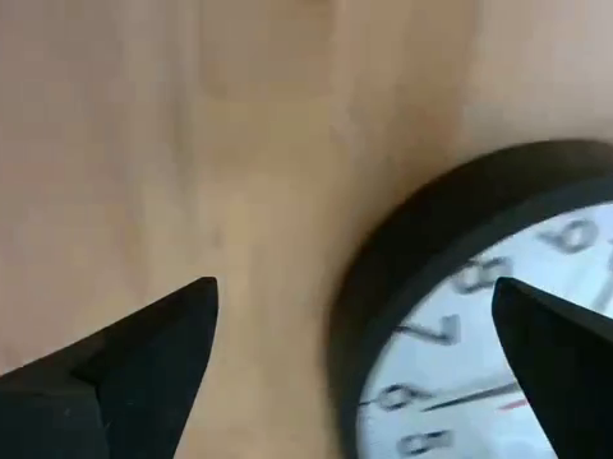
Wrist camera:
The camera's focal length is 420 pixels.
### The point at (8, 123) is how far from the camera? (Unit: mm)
Roughly 164 mm from the viewpoint.

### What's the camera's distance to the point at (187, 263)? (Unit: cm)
I'd say 18.9 cm.

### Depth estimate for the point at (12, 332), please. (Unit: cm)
About 19.6 cm.

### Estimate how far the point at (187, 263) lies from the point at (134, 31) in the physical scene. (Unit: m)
~0.095 m

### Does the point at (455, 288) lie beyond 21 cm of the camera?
No.

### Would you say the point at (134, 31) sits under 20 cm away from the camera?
Yes.

